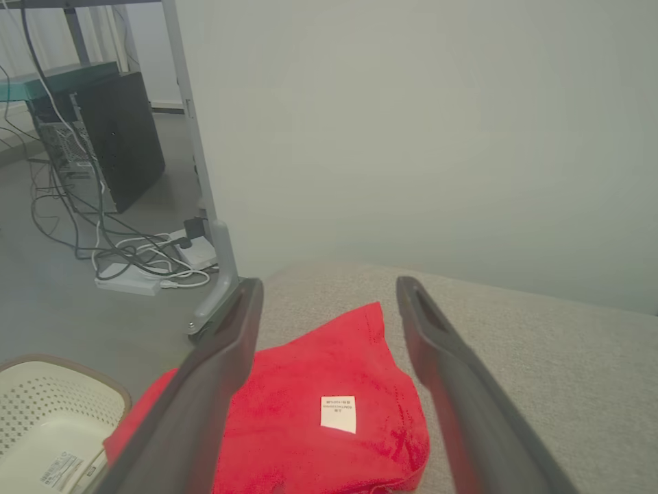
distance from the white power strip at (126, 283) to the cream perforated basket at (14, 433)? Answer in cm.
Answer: 45.1 centimeters
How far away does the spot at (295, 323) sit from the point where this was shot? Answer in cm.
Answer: 35.0 centimeters
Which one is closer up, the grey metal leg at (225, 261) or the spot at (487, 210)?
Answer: The spot at (487, 210)
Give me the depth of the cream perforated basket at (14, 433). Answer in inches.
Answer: 22.4 inches
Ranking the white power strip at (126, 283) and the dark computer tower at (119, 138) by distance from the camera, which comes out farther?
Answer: The dark computer tower
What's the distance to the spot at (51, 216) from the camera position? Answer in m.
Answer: 1.325 meters
